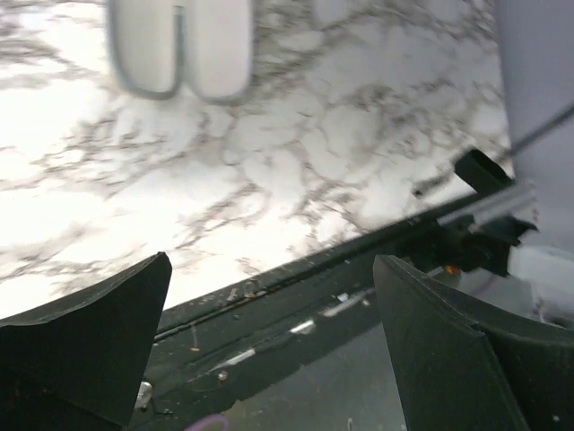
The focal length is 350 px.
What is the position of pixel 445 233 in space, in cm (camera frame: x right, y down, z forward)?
(27.2, 2.3, 61.1)

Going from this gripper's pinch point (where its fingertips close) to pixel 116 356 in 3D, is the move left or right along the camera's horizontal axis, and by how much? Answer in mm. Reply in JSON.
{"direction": "left", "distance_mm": 44}

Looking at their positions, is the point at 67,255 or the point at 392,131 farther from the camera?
the point at 392,131

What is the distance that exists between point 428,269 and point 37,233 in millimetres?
564

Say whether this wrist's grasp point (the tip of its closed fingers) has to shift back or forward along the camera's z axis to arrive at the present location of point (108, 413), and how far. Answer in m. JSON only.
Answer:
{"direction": "back", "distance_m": 0.053}

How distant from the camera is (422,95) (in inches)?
23.37

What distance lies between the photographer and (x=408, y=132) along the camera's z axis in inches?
22.92

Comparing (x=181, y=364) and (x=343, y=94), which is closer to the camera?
(x=181, y=364)

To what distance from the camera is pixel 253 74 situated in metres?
0.452

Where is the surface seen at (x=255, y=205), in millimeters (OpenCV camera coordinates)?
(-45, -19, 461)

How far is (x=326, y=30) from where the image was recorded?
49.9 centimetres

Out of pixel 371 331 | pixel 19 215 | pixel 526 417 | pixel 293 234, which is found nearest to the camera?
pixel 526 417

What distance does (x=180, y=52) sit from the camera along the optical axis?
1.317 feet

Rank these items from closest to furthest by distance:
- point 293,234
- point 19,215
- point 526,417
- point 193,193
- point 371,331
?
point 526,417
point 19,215
point 193,193
point 293,234
point 371,331

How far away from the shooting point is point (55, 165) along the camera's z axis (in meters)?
0.357

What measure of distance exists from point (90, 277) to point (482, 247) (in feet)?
1.695

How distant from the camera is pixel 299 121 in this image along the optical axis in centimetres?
48.6

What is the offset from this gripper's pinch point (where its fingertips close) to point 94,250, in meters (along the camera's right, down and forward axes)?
(-0.204, 0.015, 0.228)

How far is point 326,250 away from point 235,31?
1.029 feet

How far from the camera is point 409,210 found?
0.591 meters

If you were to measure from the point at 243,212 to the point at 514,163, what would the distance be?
642 millimetres

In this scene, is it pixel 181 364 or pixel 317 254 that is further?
pixel 317 254

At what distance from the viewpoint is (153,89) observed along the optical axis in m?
0.396

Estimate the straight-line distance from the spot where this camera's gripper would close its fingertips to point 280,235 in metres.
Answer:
0.331

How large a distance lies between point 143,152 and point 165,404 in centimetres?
29.8

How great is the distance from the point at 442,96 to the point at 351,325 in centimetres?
42.6

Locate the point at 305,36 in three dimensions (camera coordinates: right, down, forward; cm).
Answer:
(2.2, -25.4, 48.4)
